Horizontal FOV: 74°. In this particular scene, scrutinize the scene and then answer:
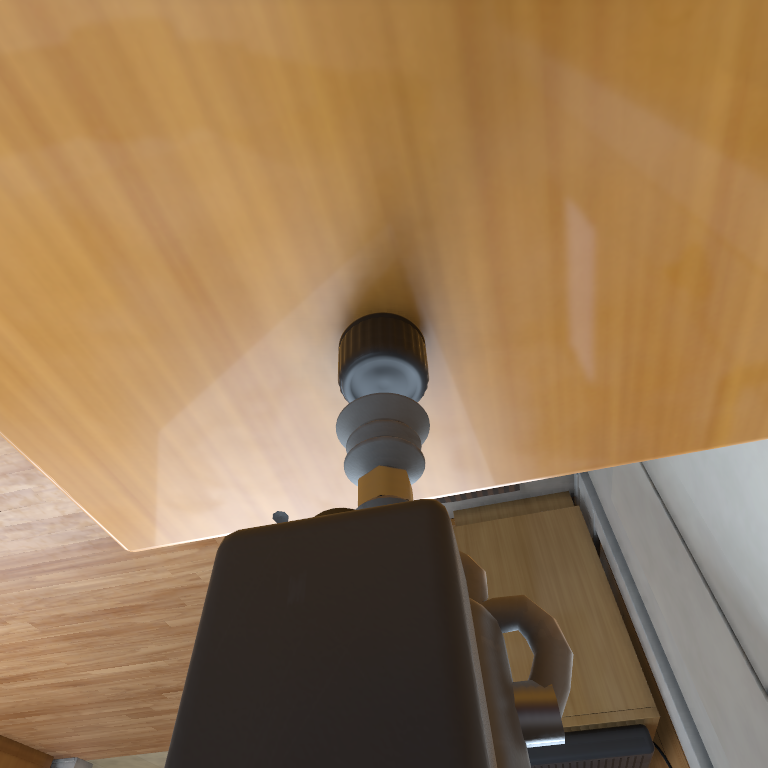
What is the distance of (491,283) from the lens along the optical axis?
147 millimetres

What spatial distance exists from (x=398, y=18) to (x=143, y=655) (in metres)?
2.478

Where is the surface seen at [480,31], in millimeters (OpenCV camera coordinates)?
(20, -75, 108)

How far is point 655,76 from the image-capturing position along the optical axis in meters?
0.114

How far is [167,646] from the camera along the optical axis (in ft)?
6.592

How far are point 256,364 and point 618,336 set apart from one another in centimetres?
11.6

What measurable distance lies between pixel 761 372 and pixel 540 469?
82 millimetres

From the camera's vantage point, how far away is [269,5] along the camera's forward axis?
0.341 feet

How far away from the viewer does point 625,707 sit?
3.351ft

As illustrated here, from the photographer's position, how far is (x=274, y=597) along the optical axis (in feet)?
0.195

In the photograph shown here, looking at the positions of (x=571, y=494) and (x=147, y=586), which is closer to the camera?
(x=571, y=494)

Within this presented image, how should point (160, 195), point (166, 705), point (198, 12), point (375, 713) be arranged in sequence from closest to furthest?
point (375, 713) → point (198, 12) → point (160, 195) → point (166, 705)

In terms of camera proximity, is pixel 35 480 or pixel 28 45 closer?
pixel 28 45

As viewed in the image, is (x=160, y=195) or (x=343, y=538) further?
(x=160, y=195)

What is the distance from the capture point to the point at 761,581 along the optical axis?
0.553m

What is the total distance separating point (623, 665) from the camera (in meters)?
1.076

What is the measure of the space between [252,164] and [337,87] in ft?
0.089

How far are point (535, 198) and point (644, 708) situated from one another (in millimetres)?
1220

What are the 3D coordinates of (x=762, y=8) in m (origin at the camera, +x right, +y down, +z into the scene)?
(0.079, -0.079, 0.107)

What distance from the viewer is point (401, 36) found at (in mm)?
108

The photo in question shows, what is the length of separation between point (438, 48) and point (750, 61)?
7.0cm

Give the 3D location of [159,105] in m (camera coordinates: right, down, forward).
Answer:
(-0.051, -0.063, 0.115)

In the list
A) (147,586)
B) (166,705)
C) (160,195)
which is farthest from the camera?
(166,705)
